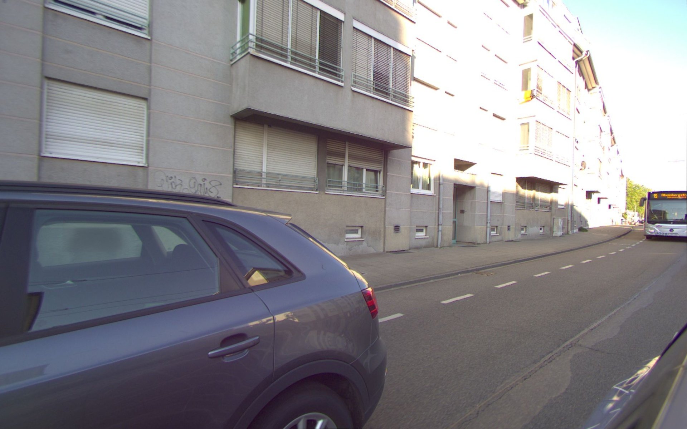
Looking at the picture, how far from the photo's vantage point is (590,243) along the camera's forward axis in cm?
1725

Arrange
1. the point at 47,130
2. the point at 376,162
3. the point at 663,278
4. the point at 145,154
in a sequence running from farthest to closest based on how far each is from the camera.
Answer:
the point at 376,162 → the point at 663,278 → the point at 145,154 → the point at 47,130

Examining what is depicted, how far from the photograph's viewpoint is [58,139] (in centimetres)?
627

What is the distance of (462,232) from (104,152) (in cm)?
1400

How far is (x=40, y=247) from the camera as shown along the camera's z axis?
4.61ft

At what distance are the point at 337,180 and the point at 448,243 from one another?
5950 millimetres

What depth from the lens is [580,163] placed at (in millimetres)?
26591

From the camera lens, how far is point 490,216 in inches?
641

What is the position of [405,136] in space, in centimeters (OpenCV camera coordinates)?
(206, -222, 1100)

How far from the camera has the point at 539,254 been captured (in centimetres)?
1246

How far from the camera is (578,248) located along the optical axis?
14839 millimetres

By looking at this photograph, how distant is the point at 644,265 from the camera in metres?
9.97

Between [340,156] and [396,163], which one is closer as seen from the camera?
[340,156]

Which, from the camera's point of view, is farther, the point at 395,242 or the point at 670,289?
the point at 395,242

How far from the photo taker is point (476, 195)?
15.8m

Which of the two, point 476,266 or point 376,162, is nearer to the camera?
point 476,266

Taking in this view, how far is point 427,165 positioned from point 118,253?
12962 mm

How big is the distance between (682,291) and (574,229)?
67.5ft

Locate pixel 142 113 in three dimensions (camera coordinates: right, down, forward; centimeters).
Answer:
(-395, -187, 714)

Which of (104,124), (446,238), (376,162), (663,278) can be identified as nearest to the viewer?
(104,124)

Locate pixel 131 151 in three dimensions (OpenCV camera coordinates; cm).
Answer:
(-412, -112, 703)

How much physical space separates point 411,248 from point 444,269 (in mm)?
3727

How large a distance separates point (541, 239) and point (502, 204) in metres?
2.68
